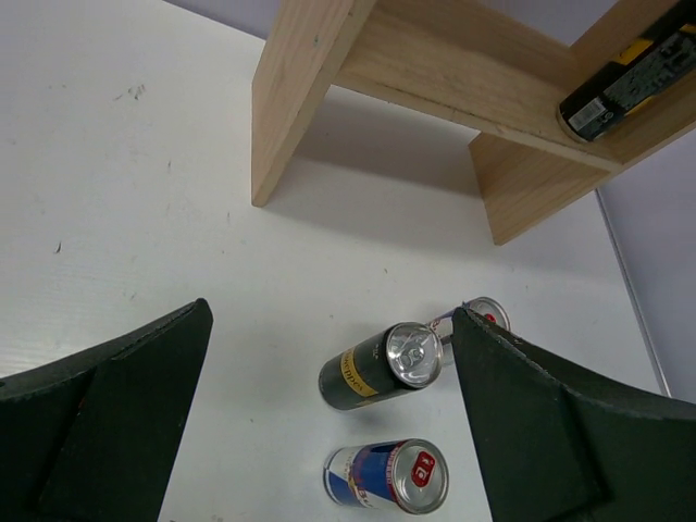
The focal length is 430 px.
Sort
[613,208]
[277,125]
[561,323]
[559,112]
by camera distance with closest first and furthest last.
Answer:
[277,125] < [559,112] < [561,323] < [613,208]

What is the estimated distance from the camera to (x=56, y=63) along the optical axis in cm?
46.4

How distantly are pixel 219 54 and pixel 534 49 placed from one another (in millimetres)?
409

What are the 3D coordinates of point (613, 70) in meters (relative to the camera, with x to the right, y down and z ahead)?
(0.262, -0.190, 0.412)

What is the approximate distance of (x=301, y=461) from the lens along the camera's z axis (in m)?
0.411

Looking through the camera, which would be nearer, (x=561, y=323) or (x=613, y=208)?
(x=561, y=323)

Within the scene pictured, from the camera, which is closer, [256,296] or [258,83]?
[256,296]

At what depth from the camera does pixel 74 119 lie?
17.66 inches

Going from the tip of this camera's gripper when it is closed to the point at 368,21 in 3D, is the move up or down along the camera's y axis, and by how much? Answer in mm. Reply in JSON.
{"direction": "up", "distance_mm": 237}

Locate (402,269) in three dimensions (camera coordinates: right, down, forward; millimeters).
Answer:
(75, 7, 565)

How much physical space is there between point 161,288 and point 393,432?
28.7 cm

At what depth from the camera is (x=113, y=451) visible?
9.0 cm

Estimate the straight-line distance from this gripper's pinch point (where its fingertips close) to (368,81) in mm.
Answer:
263

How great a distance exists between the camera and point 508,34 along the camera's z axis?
502 mm

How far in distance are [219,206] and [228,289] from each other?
101 millimetres

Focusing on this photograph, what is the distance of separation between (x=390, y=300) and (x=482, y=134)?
1.196 ft

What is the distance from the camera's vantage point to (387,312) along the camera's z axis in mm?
526

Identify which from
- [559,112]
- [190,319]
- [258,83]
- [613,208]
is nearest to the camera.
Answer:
[190,319]

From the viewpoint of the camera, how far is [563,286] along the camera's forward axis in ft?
2.312

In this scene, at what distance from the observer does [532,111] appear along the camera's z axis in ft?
1.480

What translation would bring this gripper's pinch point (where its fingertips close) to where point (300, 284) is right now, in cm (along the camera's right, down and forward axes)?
(-4.7, 0.6, 33.9)

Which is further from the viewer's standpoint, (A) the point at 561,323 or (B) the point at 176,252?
(A) the point at 561,323

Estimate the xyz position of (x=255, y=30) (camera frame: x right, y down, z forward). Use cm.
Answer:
(-13.5, -34.4, 62.4)

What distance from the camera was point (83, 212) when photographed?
0.414 metres

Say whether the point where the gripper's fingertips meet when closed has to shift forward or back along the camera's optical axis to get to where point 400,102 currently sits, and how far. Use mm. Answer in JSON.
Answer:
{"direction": "forward", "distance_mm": 221}

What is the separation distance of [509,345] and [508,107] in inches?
15.53

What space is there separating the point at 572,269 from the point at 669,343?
10.08 inches
